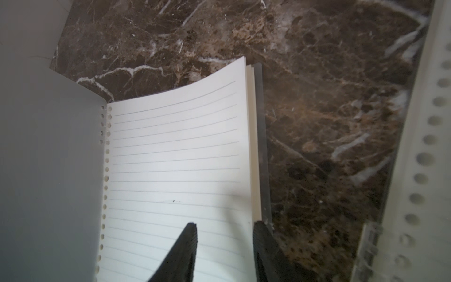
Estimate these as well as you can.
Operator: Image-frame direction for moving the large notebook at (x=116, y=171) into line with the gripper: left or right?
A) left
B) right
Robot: B) right
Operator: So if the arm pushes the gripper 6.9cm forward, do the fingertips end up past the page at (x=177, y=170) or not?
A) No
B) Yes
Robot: B) Yes
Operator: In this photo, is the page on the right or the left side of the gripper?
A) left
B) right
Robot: A) left
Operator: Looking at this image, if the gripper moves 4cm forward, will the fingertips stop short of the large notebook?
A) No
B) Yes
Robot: B) Yes
